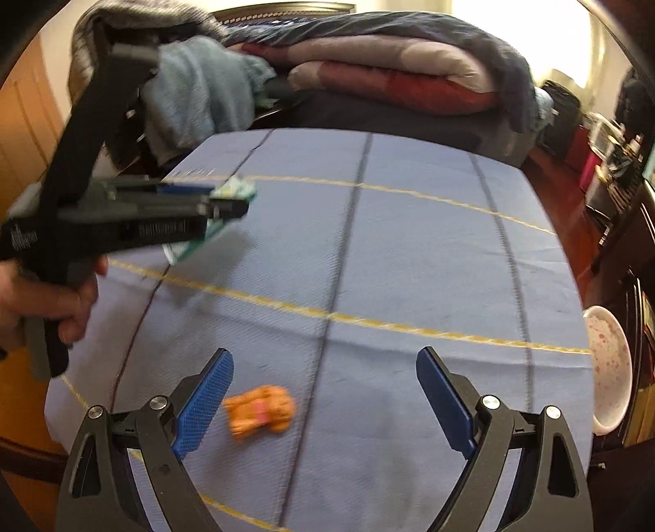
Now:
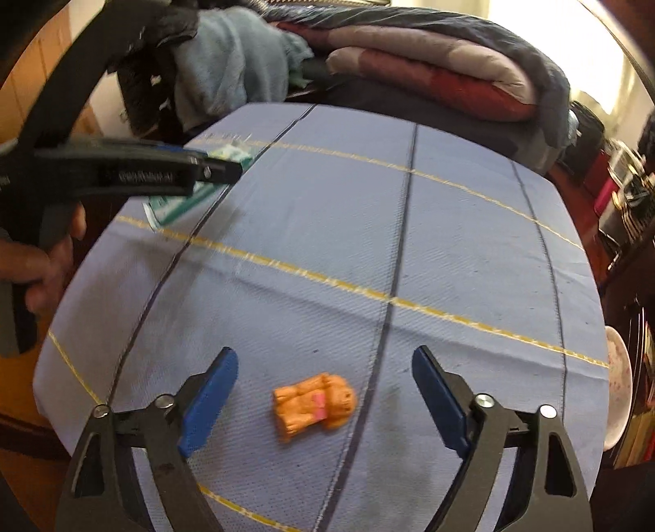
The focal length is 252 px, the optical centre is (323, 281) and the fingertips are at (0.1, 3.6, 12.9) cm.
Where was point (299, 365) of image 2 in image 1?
[249, 379]
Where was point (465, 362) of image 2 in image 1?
[405, 368]
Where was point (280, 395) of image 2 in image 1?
[229, 403]
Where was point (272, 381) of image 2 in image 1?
[229, 393]
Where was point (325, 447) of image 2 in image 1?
[274, 448]
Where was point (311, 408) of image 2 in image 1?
[254, 414]
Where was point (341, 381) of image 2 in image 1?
[281, 391]
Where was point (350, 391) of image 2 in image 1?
[289, 399]
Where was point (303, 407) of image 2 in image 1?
[248, 413]
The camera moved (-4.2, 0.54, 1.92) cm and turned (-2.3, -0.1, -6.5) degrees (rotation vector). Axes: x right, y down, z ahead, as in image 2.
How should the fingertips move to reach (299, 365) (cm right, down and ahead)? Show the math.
In image 1: (249, 379)
Lens distortion: too large to triangulate
Depth by eye ≈ 13.8 cm
Right of the camera ≈ -1.4 cm
Down from the camera ≈ 4.9 cm
Offset = (right, down, depth) − fingertips = (-1.4, 4.9, 13.8) − (0.1, 3.6, 12.9) = (-1.5, 1.3, 0.9) cm
Would closing now pinch that exact spot? maybe
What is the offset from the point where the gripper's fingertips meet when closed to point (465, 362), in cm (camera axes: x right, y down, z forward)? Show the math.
In image 1: (405, 368)
Lens distortion: too large to triangulate
Depth by eye ≈ 13.6 cm
Right of the camera ≈ 9.0 cm
Down from the camera ≈ 5.2 cm
Offset = (right, down, depth) − fingertips = (9.0, 5.2, 13.6) − (0.1, 3.6, 12.9) = (8.9, 1.6, 0.7) cm
Would closing now pinch that exact spot? no
